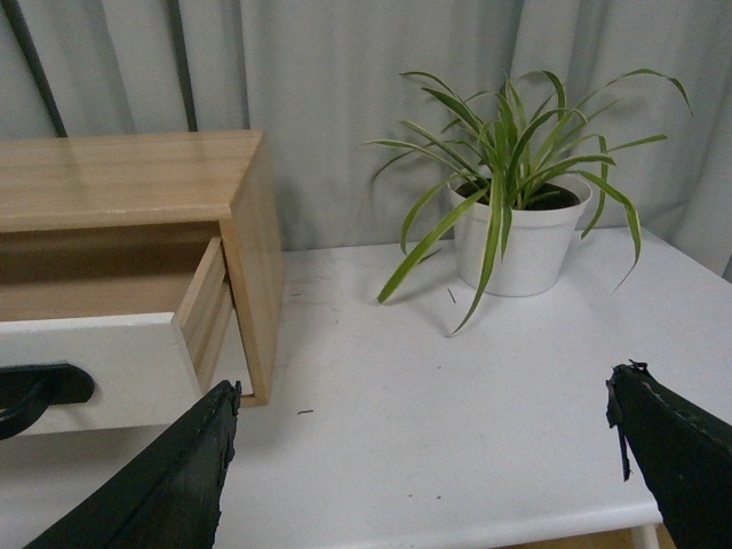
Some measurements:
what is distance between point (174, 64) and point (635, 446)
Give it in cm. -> Close to 64.2 cm.
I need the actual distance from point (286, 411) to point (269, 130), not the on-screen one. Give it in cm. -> It's about 37.6 cm.
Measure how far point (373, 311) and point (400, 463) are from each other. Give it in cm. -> It comes to 22.9 cm.
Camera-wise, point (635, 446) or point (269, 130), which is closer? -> Looks like point (635, 446).
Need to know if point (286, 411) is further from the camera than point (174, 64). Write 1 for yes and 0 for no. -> 0
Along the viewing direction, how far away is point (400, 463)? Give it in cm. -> That's 39.9 cm.
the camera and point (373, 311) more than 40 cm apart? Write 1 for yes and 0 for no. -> 1
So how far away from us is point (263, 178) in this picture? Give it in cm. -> It's 53.5 cm away.
